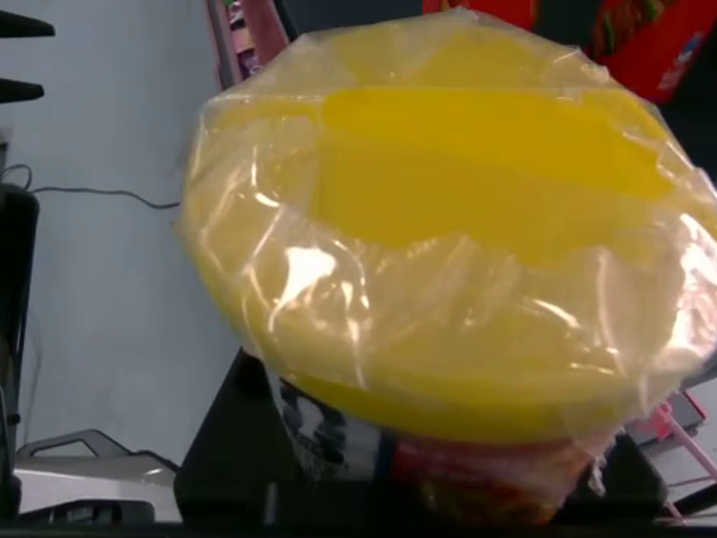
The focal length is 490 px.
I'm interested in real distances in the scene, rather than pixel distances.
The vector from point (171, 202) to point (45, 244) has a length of 0.38 m.
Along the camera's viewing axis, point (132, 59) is 1.90 m out.
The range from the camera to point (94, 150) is 1.60 m.
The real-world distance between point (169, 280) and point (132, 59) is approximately 1.10 m.
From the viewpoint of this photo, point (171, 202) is 1.47 m away.
